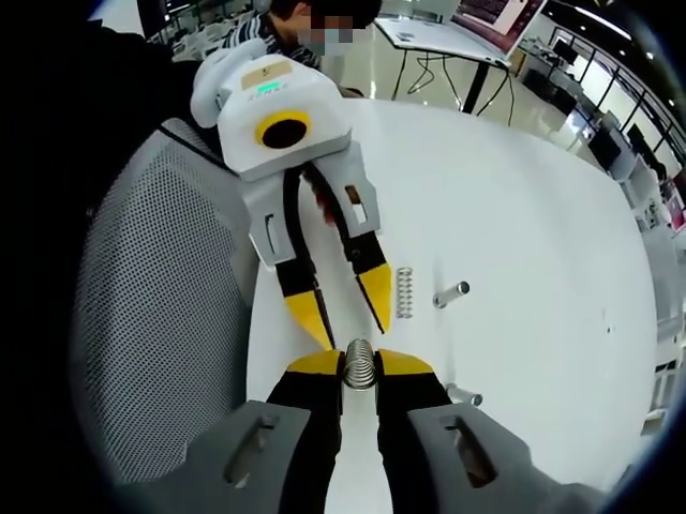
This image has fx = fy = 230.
In the real scene, the loose spring near (404, 292) and pixel (348, 237) are separated by 11.6 centimeters, point to point.
The camera sees the loose spring near (404, 292) at a depth of 23.1 centimeters.
Between pixel (244, 316) and pixel (348, 237), the greater distance from the camera belongs to pixel (244, 316).
Pixel (532, 164) lies at roughly 33.2 centimeters from the camera.
The segment joining pixel (244, 316) and pixel (189, 256) has a length of 10.2 centimeters.
Pixel (205, 205) sits 19.2 centimeters from the camera.
The segment joining pixel (178, 300) and pixel (205, 205) has a length of 9.8 centimeters.
